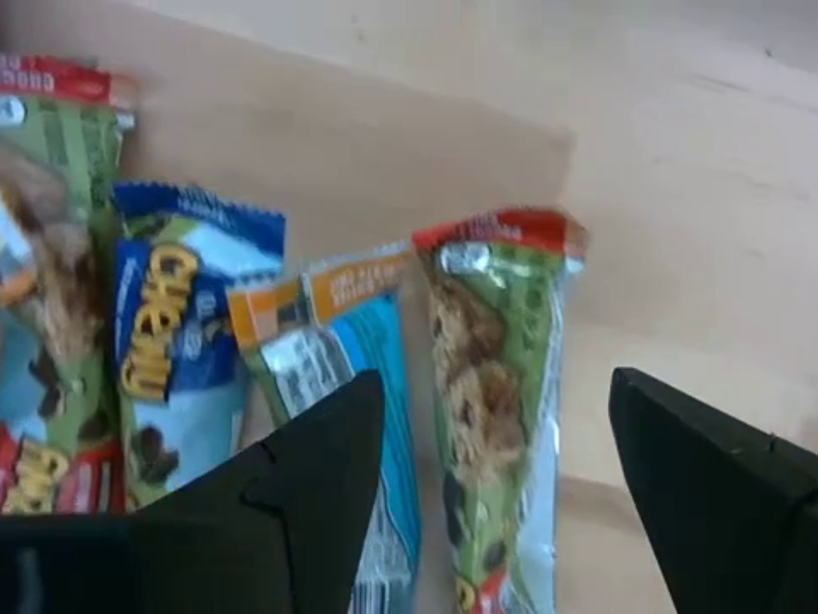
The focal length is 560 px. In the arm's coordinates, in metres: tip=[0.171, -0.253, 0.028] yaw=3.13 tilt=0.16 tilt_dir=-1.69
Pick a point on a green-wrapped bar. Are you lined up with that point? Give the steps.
Green-wrapped bar: pixel (503, 324)
Going straight down, the gripper lands at: (503, 371)
Error right in the picture ≈ 0.000 m
Error up in the picture ≈ 0.011 m
Picture right, in the arm's axes = (cos(yaw), sin(yaw)) = (cos(3.13), sin(3.13)) = (-1.000, 0.012)
Picture up, in the arm's axes = (-sin(yaw), cos(yaw)) = (-0.012, -1.000)
Move = error right · picture right + error up · picture up = 0.000 · (-1.000, 0.012) + 0.011 · (-0.012, -1.000) = (0.000, -0.011) m
Target = tip + move = (0.171, -0.253) + (0.000, -0.011) = (0.171, -0.264) m
Length of the move = √(0.000² + (-0.011)²) = 0.011 m
Lined up (within 0.02 m)? 0.011 < 0.02, so yes
